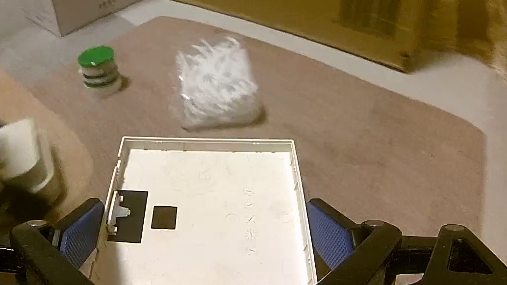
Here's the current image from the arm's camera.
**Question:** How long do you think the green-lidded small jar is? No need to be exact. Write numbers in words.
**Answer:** four centimetres

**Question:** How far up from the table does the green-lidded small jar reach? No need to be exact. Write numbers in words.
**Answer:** three centimetres

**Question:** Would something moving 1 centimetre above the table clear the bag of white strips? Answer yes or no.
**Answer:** no

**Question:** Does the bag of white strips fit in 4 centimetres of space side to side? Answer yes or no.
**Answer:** no

